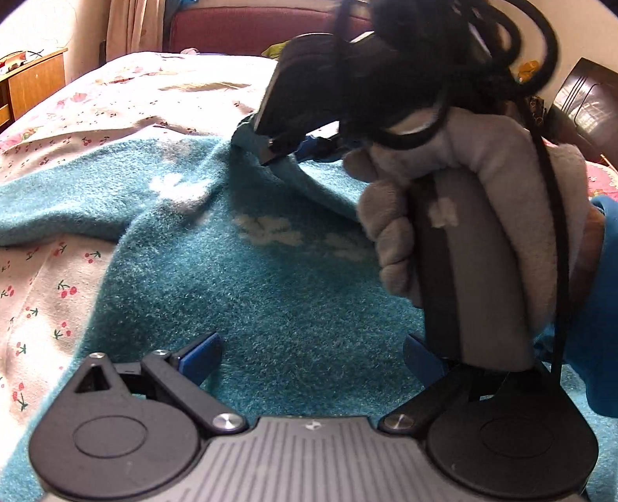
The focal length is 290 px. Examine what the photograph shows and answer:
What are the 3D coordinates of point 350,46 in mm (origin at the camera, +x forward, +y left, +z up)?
(98, -17, 85)

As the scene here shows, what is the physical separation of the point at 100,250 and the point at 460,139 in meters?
0.223

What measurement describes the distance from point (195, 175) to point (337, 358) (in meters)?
0.198

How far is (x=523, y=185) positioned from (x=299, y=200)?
0.203 meters

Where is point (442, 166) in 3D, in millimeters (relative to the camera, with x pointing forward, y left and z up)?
(90, -46, 29)

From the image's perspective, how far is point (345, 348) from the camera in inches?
6.14

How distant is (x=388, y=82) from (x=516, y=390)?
0.368ft

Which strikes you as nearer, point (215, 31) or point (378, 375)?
point (378, 375)

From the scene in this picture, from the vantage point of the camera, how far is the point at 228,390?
0.129 m

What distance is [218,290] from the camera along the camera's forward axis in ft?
0.546

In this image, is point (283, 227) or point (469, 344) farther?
point (283, 227)

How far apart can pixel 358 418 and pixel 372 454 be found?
13mm

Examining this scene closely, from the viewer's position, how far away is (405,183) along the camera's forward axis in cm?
10.6

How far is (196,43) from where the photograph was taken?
1543 millimetres

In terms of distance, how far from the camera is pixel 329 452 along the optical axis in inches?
1.92

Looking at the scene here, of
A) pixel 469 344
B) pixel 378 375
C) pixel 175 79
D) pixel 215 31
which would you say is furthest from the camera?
pixel 215 31

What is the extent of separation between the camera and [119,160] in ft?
0.765

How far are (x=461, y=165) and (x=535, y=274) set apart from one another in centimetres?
4.4

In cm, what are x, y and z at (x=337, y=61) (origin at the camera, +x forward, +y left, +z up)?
(9.9, -1.1, 7.6)

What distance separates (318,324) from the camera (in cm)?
16.4

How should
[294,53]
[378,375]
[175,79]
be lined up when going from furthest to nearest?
[175,79]
[378,375]
[294,53]

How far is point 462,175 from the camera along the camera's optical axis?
0.086 metres

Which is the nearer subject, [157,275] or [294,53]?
[294,53]
